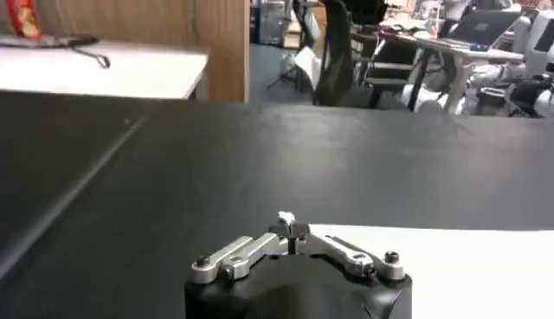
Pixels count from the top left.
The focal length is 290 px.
**Please report the distance between the lens and point column 204, row 82.**
108.8 cm

**60 cm: is point column 104, row 182 farther than that from the camera? Write 1 for yes and 0 for no.**
0

**Tell me which of point column 241, row 133 and point column 242, row 220 is more distant from the lens.**
point column 241, row 133

**Which has more distance from the camera: point column 507, row 146 or point column 32, row 173?**
point column 507, row 146

**Now find how far point column 204, row 82 is from point column 507, row 146.**
94.2 cm

**Point column 54, row 235 is how far from the camera?**
23.7 cm

**Quick check: how far is point column 54, row 235 from point column 242, row 220?**
15.8 cm

